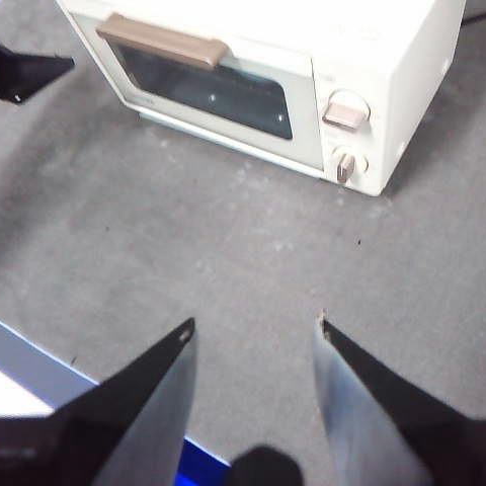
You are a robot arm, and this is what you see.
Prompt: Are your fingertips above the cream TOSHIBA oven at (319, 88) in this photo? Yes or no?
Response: No.

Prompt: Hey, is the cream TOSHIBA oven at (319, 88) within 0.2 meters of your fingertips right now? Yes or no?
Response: No.

